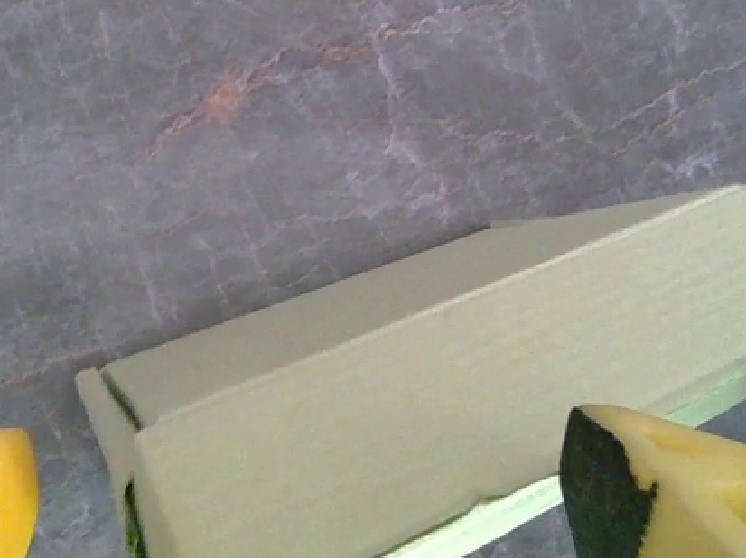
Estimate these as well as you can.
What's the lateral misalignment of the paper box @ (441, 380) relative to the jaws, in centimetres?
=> right: 2.6
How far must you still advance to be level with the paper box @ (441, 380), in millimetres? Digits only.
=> 31
